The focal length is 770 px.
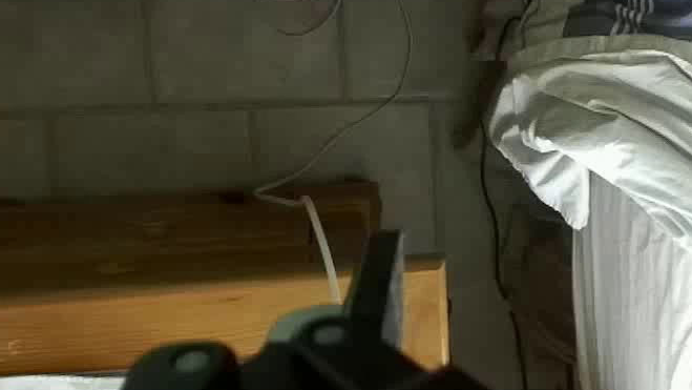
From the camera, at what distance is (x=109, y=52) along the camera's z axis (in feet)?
4.287

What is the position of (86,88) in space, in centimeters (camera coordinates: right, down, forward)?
(-41.1, -17.3, 131.9)

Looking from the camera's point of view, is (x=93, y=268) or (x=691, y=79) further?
(x=93, y=268)

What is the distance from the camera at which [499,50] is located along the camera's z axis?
119.9cm

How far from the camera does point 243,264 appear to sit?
0.790 m

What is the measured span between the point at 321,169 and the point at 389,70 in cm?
20.8

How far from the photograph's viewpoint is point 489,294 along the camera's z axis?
4.618 ft

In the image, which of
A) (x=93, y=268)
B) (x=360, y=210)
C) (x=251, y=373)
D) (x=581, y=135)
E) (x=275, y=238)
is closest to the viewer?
(x=251, y=373)

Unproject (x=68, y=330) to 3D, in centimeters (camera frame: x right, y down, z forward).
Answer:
(-23.0, 11.4, 70.1)

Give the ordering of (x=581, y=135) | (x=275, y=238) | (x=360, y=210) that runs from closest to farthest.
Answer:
(x=581, y=135) → (x=275, y=238) → (x=360, y=210)

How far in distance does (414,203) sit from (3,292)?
0.781 metres

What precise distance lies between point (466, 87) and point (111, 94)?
587 millimetres

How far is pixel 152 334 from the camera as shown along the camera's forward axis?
705 mm

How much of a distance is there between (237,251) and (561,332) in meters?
0.530

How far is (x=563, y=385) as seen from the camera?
4.256 feet

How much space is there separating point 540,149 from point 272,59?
24.78 inches

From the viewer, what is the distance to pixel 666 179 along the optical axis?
0.690 meters

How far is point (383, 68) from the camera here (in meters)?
1.329

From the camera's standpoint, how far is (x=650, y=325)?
79.3cm

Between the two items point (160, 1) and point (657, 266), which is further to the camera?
point (160, 1)

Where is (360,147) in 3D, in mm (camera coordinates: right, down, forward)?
(28, -83, 1357)

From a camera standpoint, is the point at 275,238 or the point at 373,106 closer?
the point at 275,238

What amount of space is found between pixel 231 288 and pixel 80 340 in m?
0.130
